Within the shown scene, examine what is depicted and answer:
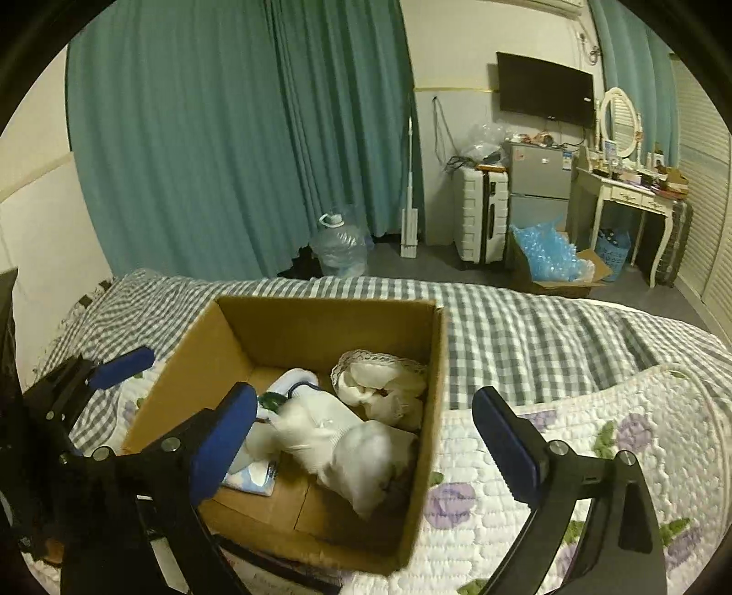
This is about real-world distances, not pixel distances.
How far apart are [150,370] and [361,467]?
34.4 centimetres

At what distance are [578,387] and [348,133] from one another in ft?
6.53

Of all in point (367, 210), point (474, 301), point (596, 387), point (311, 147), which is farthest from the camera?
point (367, 210)

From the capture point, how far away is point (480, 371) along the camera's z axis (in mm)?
275

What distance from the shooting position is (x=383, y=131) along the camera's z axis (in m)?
1.66

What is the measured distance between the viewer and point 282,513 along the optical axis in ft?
0.63

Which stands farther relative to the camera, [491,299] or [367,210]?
[367,210]

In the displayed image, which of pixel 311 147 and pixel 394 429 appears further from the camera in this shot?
pixel 311 147

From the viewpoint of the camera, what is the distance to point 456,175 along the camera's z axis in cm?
147.0

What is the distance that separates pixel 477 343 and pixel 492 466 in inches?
5.60

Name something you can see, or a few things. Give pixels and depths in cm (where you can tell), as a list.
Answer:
- floral quilt [617,445]
- grey checked cover [526,330]: 30.9 cm
- cream drawstring pouch [348,440]: 19.1 cm
- open cardboard box [320,321]: 24.2 cm

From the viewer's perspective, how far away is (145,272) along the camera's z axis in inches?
24.31

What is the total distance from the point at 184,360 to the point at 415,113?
75.62 inches

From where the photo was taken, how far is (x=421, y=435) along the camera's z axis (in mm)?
186

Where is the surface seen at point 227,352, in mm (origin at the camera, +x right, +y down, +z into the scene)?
(-146, 48, 272)

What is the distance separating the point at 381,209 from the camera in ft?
6.56

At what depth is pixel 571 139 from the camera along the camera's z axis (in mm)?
1249

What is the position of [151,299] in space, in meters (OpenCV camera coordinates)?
(-0.488, -0.019, 0.506)
